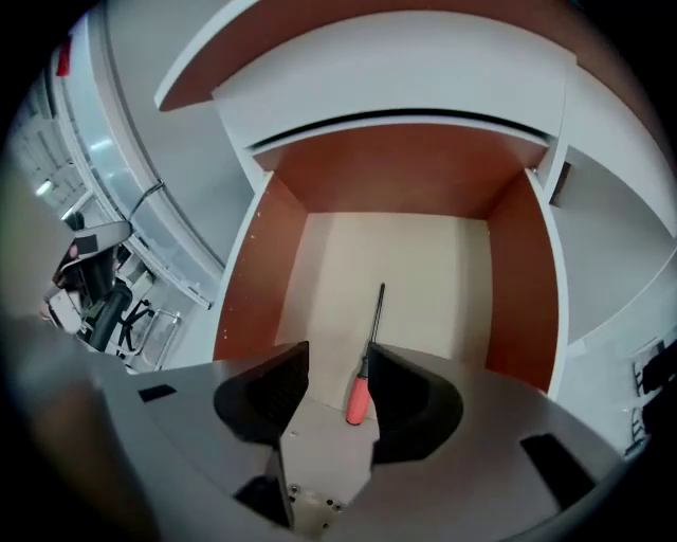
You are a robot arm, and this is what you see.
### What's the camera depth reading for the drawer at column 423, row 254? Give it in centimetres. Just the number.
18.9

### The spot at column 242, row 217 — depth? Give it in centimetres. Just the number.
48.8

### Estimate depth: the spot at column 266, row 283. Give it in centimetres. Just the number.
18.7

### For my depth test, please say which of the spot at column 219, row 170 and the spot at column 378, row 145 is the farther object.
spot at column 219, row 170

